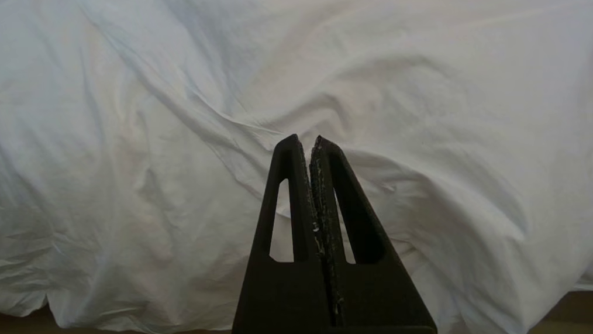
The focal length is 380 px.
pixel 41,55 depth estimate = 0.435 m.
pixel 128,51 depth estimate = 0.433 m.
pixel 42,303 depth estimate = 0.545 m.
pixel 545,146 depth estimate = 0.324 m.
